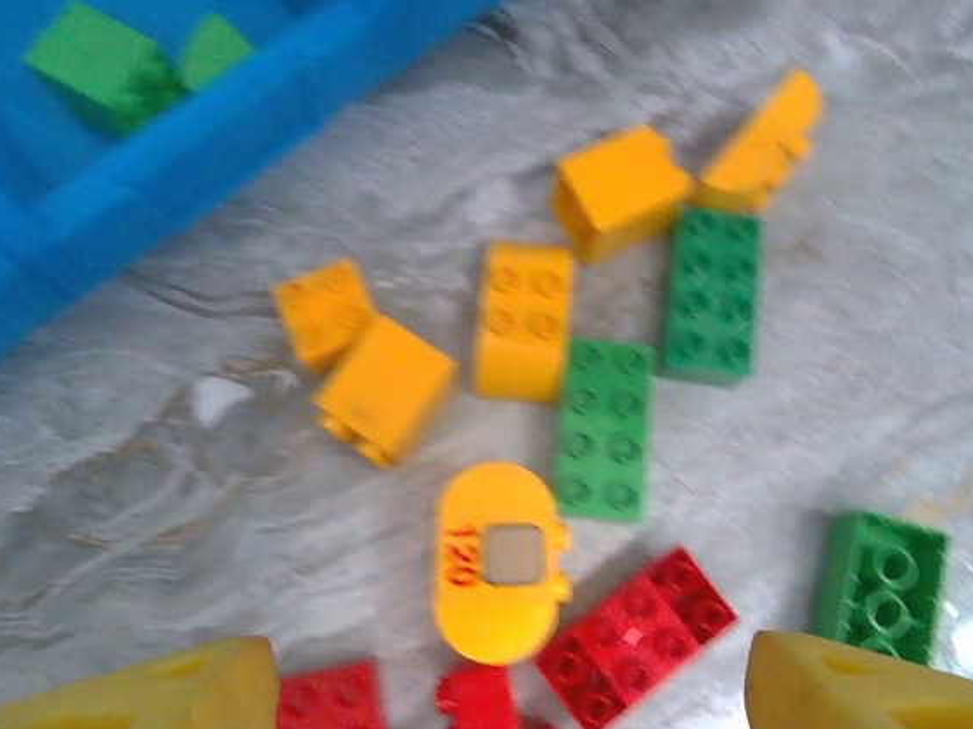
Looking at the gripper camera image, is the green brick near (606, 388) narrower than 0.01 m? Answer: no
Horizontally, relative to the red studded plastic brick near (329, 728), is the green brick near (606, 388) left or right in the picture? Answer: right
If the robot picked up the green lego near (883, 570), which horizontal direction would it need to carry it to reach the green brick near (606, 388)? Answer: left
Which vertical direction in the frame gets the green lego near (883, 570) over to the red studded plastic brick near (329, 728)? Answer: down
